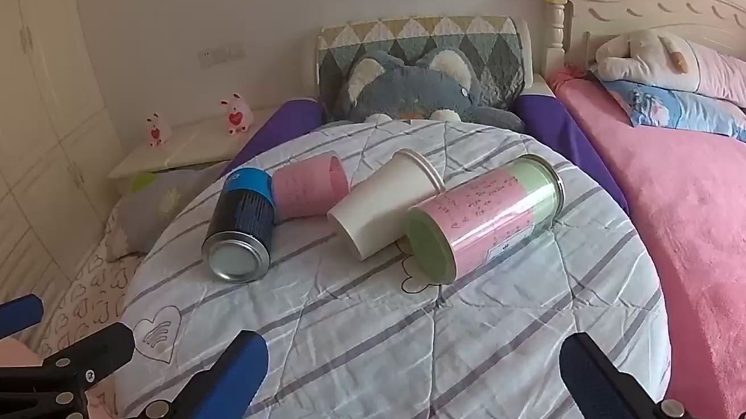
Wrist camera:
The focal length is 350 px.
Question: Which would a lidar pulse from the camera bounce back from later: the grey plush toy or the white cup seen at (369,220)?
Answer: The grey plush toy

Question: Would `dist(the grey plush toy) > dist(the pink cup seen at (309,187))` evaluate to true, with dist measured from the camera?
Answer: Yes

